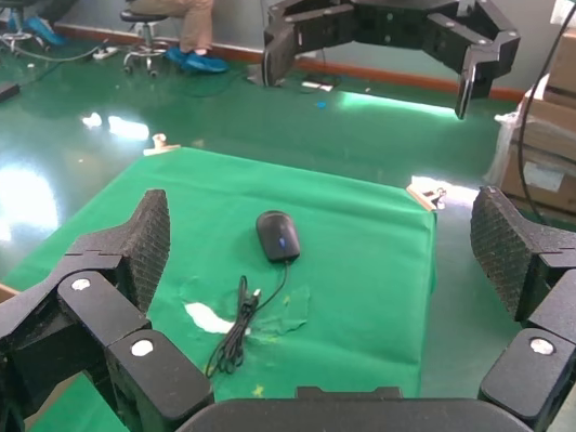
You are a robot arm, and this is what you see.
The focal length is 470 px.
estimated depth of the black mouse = 0.732 m
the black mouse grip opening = 0.060 m
